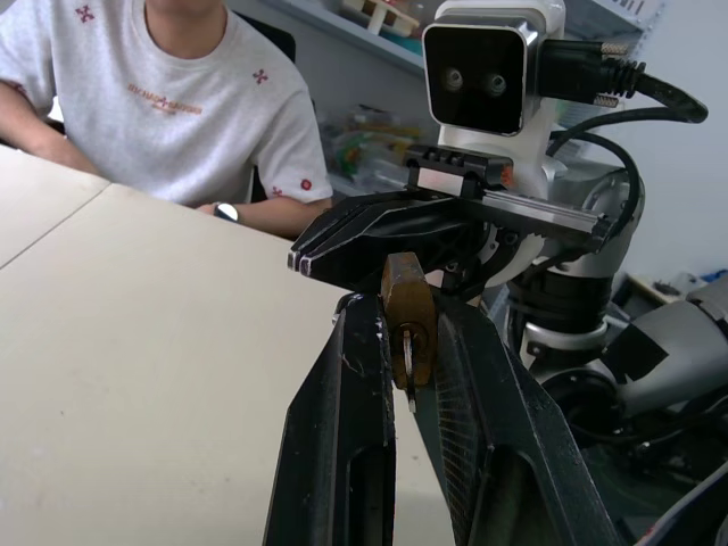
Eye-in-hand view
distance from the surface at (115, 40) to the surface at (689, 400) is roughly 89.6cm
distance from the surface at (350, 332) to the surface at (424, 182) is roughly 10.4cm
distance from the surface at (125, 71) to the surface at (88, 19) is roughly 8.9cm
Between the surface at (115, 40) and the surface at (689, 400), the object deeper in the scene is the surface at (115, 40).
